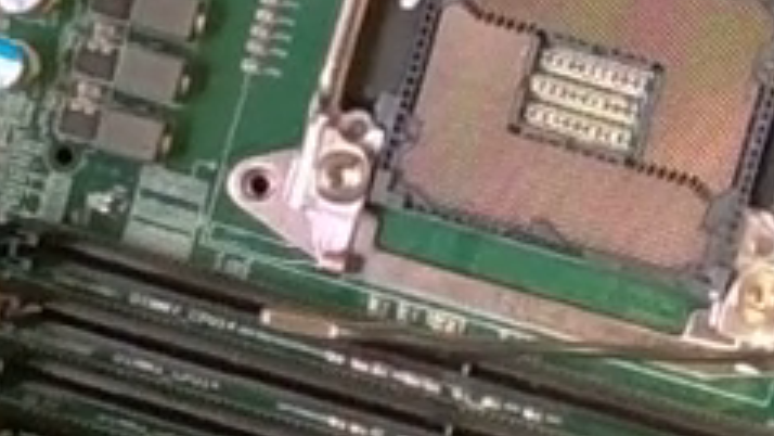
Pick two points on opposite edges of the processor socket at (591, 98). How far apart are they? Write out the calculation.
Real size ≈ 5.8 cm
Opposite edges: (414, 50), (763, 145)
Size in pixels = √((763 − 414)² + (145 − 50)²) = 362 px
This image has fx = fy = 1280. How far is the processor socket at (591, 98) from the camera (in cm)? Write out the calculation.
Depth = focal length × real size / size in pixels = 1280 × 5.8 / 362 = 20.5 cm
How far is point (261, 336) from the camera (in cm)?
21.3
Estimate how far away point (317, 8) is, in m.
0.21
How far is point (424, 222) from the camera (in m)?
0.21
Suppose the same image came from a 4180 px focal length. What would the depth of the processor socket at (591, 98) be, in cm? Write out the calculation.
Depth = focal length × real size / size in pixels = 4180 × 5.8 / 362 = 67.0 cm
